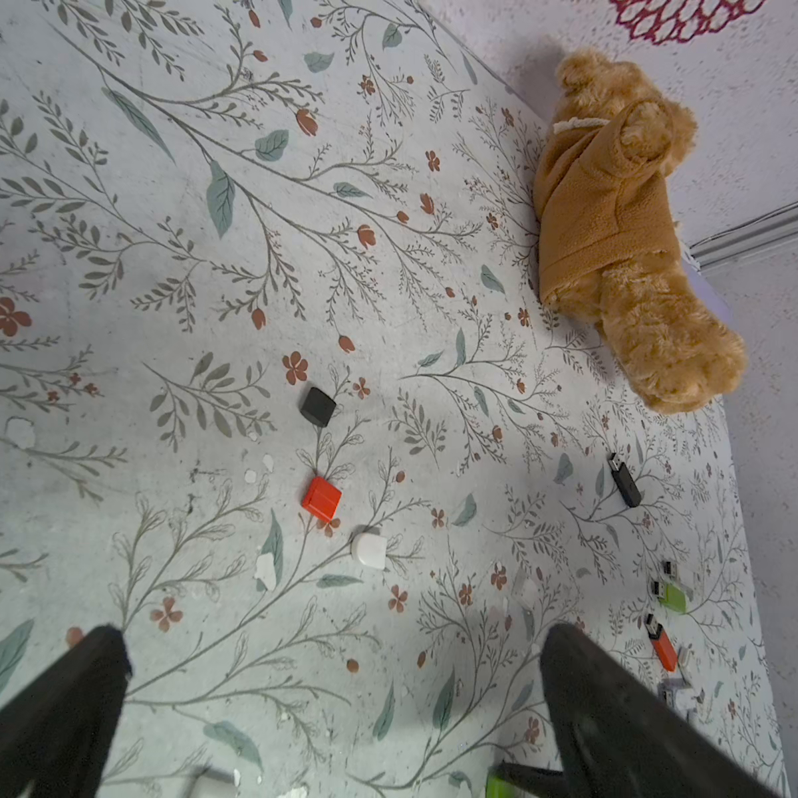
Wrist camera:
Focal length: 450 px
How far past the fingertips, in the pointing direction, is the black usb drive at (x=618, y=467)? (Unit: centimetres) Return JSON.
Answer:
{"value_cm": 29.9}
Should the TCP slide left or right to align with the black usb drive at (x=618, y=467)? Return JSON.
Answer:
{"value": "right"}
